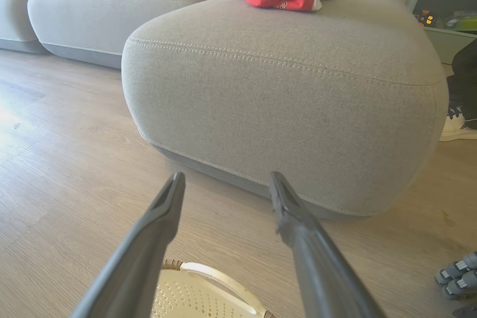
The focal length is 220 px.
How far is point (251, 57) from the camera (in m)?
0.31
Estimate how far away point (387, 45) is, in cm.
27.9
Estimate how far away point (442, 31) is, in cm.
108.5
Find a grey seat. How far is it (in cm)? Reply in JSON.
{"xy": [302, 94], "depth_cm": 28.9}
